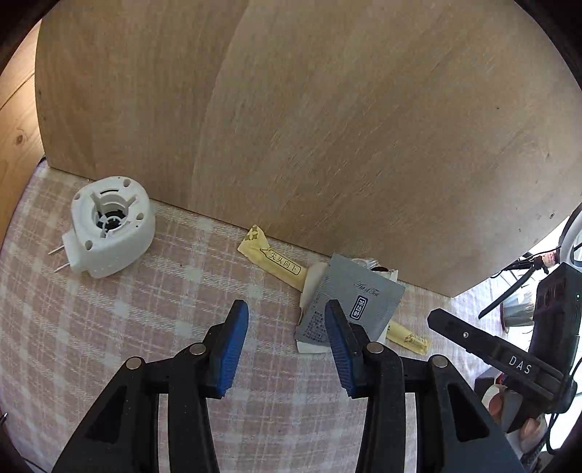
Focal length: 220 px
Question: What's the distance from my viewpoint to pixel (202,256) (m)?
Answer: Estimated at 0.160 meters.

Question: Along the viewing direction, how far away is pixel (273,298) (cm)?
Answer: It's roughly 17.3 centimeters from the lens.

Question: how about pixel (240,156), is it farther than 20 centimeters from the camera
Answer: no

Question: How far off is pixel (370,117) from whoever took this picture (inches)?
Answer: I'd say 3.9 inches.

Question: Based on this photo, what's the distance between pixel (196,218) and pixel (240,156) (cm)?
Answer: Approximately 6.9 centimeters.

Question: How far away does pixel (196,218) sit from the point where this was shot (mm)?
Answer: I'd say 167 millimeters.

